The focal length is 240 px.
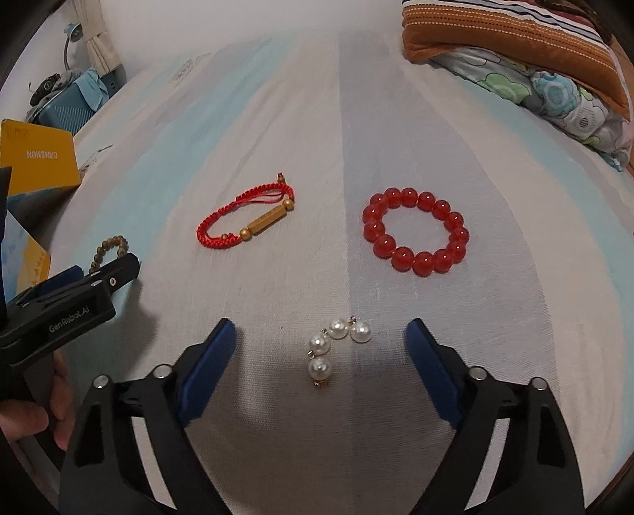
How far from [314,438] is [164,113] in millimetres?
576

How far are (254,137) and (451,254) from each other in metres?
0.230

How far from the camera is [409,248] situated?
0.462 ft

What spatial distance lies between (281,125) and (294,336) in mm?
238

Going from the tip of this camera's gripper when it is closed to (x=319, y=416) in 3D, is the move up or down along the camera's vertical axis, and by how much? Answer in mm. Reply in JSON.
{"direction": "down", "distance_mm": 40}

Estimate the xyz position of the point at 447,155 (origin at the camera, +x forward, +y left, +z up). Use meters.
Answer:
(0.210, -0.125, 0.104)

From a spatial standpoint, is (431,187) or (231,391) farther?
(431,187)

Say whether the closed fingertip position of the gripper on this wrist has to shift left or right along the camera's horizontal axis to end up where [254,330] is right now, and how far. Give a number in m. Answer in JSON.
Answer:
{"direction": "left", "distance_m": 0.039}

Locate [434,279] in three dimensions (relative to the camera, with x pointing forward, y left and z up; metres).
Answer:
(0.138, -0.068, -0.013)

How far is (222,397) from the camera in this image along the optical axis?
10.5cm

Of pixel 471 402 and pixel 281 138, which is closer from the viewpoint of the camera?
pixel 471 402

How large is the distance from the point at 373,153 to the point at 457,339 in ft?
0.562

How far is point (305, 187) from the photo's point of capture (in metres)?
0.184

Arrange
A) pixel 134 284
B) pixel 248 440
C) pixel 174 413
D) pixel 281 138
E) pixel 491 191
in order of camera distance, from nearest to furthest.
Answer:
pixel 174 413
pixel 248 440
pixel 134 284
pixel 491 191
pixel 281 138

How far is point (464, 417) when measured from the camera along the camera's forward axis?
5.1 cm

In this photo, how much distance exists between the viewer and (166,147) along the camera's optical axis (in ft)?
0.851

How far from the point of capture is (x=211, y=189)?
0.627 ft

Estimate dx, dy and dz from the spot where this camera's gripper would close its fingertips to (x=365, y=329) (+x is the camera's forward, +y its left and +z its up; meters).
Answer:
(-0.010, -0.020, 0.000)

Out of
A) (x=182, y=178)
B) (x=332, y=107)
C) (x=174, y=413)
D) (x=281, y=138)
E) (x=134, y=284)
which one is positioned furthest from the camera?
(x=332, y=107)

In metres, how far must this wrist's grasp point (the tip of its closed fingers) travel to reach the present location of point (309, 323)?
0.009

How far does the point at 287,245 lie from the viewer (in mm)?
154

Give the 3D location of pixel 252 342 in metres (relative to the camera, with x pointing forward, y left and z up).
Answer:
(0.122, 0.039, -0.045)

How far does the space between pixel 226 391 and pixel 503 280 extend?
18.5 cm

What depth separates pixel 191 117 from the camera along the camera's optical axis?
0.313m

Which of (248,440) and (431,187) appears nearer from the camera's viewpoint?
(248,440)

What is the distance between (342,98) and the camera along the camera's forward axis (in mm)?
301

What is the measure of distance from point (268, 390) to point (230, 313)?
0.160 feet
